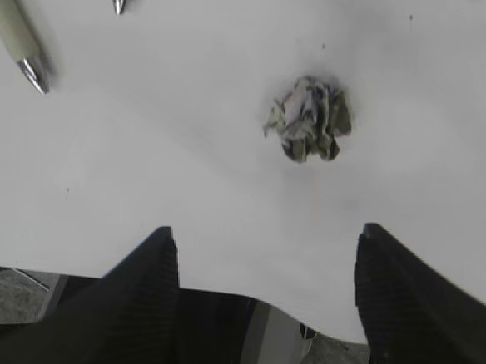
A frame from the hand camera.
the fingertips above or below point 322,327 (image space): Above
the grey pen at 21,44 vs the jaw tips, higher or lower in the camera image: Higher
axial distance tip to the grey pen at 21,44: 7.9 cm
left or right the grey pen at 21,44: Left
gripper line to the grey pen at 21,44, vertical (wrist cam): Up by 4.3 cm
